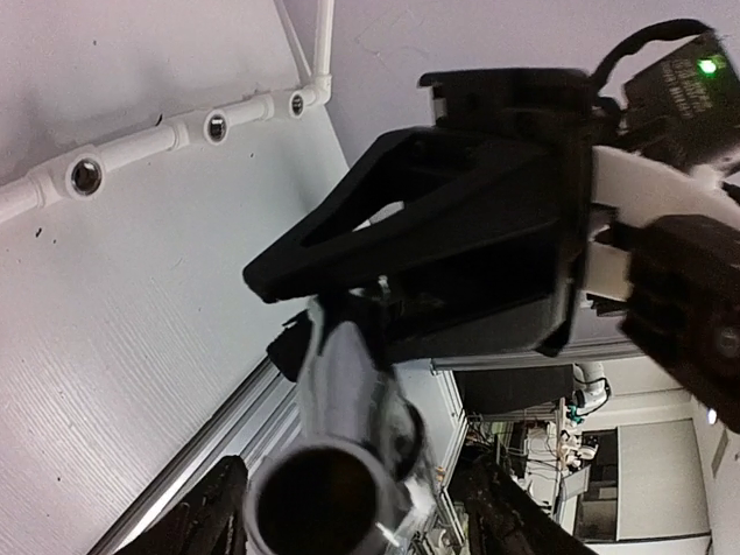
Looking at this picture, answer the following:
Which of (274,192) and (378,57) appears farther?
(378,57)

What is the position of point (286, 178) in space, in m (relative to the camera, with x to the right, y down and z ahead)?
(-0.114, -0.134, 0.522)

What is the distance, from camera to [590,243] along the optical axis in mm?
118

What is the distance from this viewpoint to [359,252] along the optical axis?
8.7 centimetres

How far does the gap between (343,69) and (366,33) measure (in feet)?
0.244

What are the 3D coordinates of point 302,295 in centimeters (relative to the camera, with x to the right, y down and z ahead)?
(-1.5, 0.4, 8.8)

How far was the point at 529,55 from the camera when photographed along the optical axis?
0.489 metres

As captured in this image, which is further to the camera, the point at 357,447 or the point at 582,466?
the point at 582,466

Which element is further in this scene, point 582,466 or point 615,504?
point 615,504

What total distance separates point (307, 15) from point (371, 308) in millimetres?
643

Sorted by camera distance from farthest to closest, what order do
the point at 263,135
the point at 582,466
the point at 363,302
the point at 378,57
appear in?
1. the point at 582,466
2. the point at 378,57
3. the point at 263,135
4. the point at 363,302

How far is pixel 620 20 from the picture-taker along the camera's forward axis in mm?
404

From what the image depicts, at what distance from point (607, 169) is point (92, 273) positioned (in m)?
0.359

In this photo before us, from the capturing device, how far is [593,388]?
1.733 meters

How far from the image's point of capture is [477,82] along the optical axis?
0.110 meters

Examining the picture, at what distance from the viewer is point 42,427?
0.725 feet

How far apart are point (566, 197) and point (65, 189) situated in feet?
1.000

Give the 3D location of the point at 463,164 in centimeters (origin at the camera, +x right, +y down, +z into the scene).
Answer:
(2.8, -3.3, 11.2)

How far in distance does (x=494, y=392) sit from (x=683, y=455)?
4132 millimetres

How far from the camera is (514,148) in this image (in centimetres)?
9.5

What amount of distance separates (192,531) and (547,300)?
107 mm

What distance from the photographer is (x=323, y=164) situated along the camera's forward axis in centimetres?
60.4

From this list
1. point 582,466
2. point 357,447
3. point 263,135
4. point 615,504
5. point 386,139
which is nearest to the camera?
point 357,447
